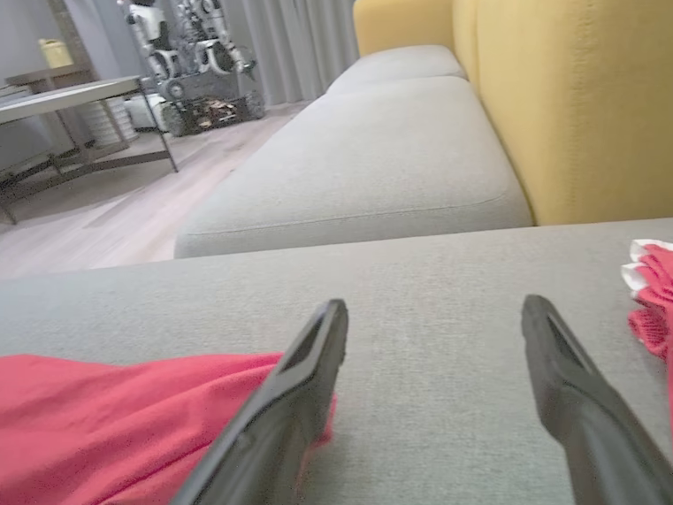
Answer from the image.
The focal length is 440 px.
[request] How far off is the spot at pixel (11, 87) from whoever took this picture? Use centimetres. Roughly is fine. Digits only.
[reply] 276
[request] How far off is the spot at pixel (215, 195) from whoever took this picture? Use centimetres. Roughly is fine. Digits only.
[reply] 80
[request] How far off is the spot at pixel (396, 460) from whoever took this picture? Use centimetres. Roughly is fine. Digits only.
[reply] 22
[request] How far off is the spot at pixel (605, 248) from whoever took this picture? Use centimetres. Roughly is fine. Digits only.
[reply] 35
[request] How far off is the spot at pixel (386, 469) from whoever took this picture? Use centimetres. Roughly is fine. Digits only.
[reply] 22
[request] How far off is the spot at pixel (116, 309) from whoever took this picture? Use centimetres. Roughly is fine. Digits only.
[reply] 45
